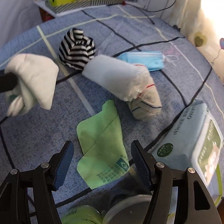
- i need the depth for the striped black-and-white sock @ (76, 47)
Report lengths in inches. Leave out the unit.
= 6.5
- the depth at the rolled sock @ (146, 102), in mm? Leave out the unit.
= 129
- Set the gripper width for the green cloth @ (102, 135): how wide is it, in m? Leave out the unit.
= 0.055
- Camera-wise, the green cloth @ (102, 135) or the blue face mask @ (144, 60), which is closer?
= green cloth
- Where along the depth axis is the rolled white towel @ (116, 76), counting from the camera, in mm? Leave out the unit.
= 128
